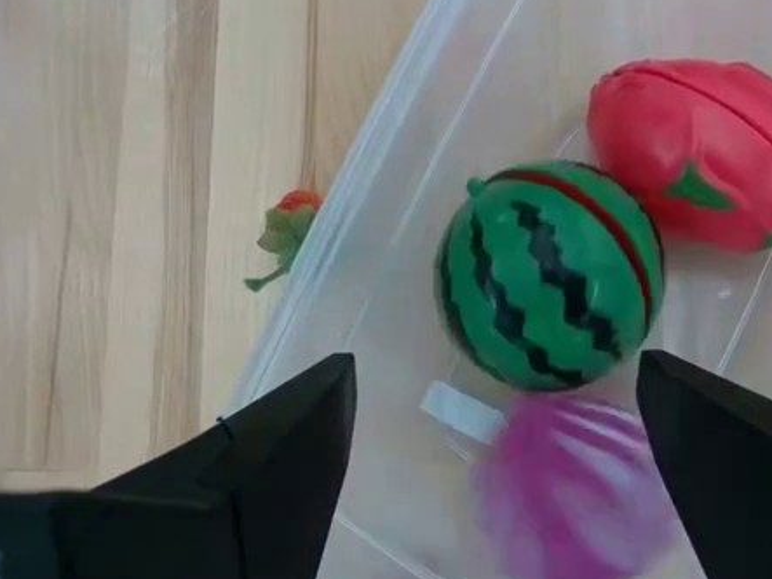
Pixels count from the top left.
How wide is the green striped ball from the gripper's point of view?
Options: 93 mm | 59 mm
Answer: 59 mm
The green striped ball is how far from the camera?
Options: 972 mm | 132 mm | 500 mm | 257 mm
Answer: 132 mm
